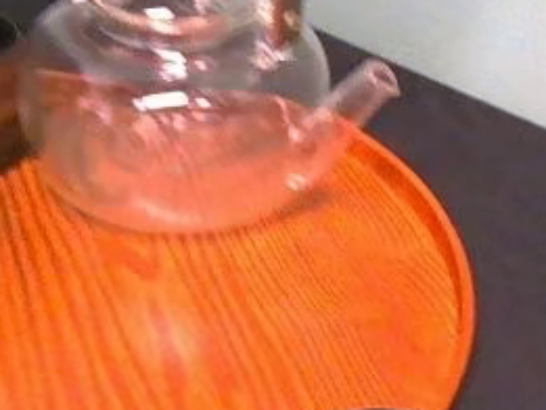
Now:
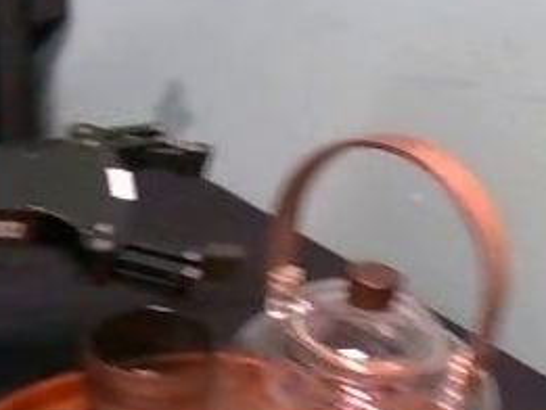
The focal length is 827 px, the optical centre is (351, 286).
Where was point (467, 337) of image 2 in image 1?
[327, 41]
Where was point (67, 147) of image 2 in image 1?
out of view
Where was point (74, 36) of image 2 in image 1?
out of view
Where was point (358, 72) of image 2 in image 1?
out of view
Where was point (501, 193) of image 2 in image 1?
out of view
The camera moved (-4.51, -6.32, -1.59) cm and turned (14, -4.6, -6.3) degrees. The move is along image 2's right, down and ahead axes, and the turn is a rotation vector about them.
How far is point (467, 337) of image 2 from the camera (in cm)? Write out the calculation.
In image 1: (327, 41)
Lens distortion: small
Without the rotation = (327, 41) rotated by (-14, 4.6, 6.3) degrees = (408, 252)
Parallax in y = 252 - 337 = -85 px
Pixels from centre = 252 - 286 = -34 px
Depth = (focal length · move down - pixels from centre · move ahead) / parallax = (827 · (-6.32) - (-34) · (-1.59)) / (-85) = (-5226.64 - 54.06) / (-85) = -5280.7 / (-85) = 62.1 cm
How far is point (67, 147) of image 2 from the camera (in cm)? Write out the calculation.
In image 1: out of view, so can't triangulate
Depth ≈ 41.2 cm
